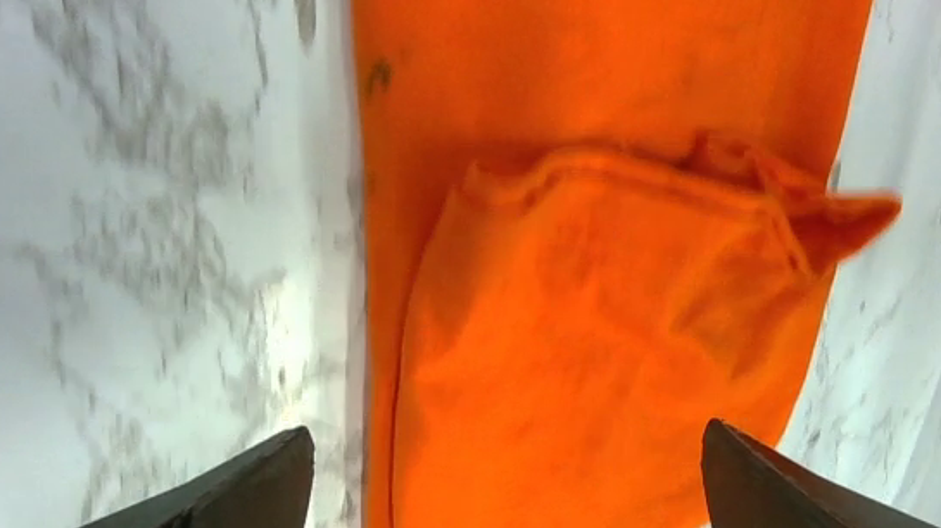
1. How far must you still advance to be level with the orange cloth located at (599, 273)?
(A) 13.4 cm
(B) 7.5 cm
B
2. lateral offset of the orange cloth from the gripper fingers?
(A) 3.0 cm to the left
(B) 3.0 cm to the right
B
